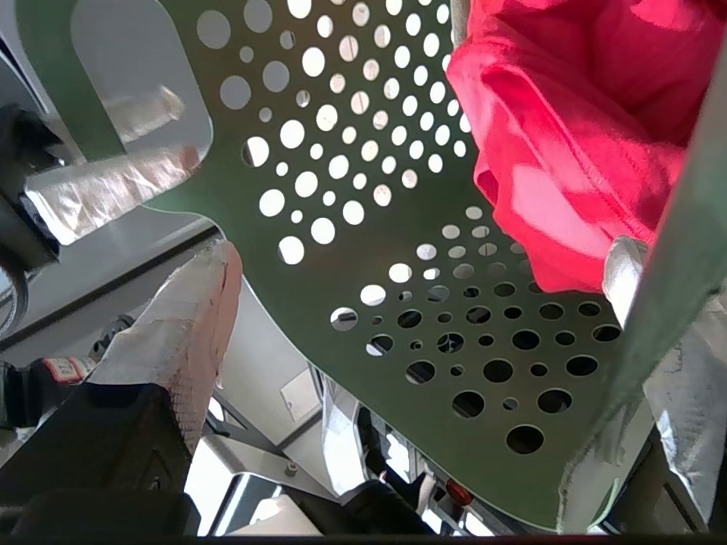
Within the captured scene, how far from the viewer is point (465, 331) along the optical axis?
33.9 cm

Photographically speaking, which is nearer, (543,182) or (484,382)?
(543,182)

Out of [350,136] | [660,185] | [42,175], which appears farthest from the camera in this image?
[350,136]

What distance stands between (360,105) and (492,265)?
0.525 feet

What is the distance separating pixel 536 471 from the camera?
0.246 meters

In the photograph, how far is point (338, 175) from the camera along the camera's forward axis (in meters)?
0.385

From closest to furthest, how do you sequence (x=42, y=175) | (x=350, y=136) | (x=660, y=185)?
(x=660, y=185) < (x=42, y=175) < (x=350, y=136)

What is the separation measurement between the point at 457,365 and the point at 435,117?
0.215m

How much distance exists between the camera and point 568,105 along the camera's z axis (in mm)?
184

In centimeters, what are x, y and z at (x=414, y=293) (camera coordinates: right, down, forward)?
(3.9, 1.6, 37.8)

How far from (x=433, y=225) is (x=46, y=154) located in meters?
0.279

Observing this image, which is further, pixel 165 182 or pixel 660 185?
pixel 165 182

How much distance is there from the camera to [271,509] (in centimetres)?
42.1

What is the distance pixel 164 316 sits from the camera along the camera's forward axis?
0.088 metres

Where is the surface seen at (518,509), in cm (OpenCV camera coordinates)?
(7.4, 11.4, 22.9)

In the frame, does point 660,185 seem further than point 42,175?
No

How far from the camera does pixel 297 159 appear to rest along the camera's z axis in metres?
0.360

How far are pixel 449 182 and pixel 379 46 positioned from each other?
135mm

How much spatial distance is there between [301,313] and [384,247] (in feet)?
0.295

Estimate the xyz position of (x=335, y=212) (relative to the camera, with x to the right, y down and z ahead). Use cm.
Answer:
(-2.3, -4.9, 39.6)

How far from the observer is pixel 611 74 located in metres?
0.212

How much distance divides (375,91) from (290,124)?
7.5 cm

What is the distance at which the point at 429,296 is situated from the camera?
1.230 ft
